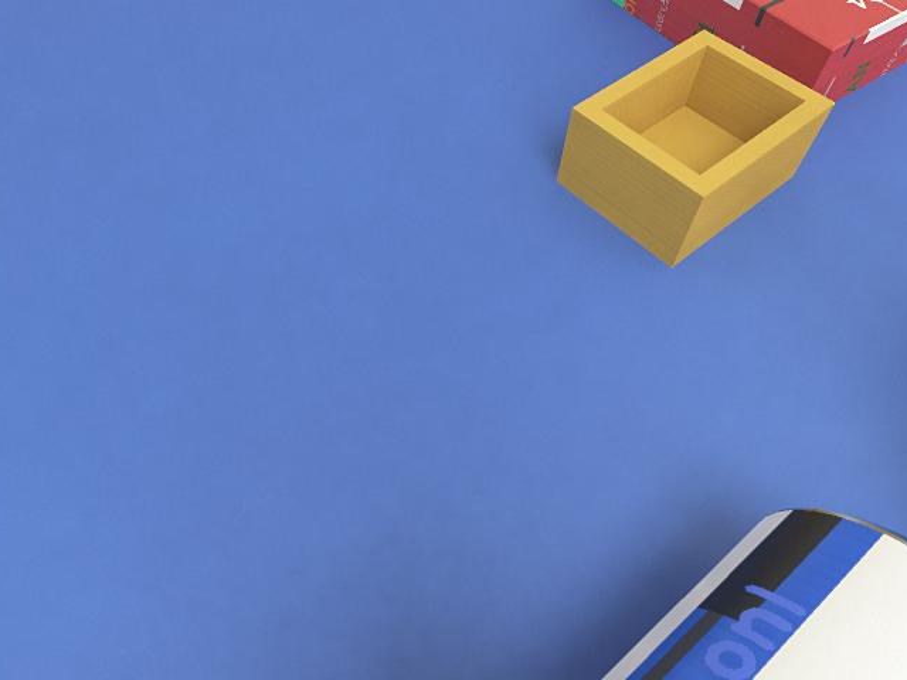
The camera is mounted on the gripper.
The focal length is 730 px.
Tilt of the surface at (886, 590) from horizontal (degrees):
18
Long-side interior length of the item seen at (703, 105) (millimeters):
62
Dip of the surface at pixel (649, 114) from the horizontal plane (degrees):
90
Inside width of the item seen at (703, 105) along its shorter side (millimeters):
46
